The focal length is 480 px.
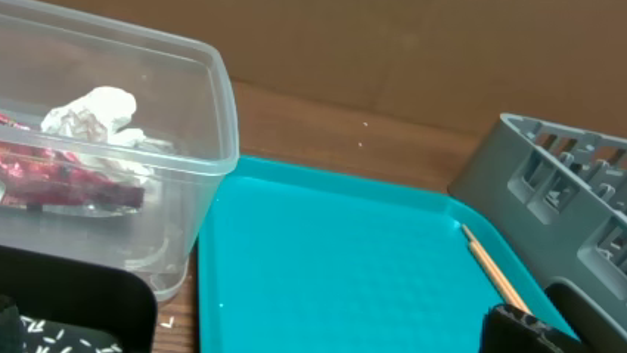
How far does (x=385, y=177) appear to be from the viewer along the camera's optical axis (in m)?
0.546

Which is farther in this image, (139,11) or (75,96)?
(139,11)

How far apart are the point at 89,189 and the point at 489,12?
57.2 centimetres

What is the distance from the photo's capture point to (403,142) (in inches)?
25.49

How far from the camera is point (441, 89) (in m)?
0.693

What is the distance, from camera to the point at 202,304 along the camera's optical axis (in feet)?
0.963

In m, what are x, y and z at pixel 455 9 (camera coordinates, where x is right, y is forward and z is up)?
(0.179, 0.626, 0.213)

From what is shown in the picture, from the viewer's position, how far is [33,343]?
0.775ft

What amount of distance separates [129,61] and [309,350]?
258 mm

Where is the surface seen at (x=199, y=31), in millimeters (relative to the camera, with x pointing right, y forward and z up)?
(-139, 567, 177)

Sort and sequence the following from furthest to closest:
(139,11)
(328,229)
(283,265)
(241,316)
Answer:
(139,11) > (328,229) > (283,265) > (241,316)

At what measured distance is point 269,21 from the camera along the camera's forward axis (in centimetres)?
57.9

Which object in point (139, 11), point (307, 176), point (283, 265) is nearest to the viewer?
point (283, 265)

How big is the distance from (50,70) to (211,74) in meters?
0.137

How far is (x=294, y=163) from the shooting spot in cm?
50.2

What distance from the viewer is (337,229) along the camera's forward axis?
1.400ft

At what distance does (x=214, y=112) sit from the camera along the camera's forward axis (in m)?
0.319

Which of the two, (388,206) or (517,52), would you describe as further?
(517,52)

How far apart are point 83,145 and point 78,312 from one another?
0.316 ft

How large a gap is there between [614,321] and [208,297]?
0.319 m

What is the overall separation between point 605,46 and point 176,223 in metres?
0.688

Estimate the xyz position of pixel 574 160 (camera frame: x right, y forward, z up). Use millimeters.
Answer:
(309, 611, 20)

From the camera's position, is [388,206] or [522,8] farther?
[522,8]
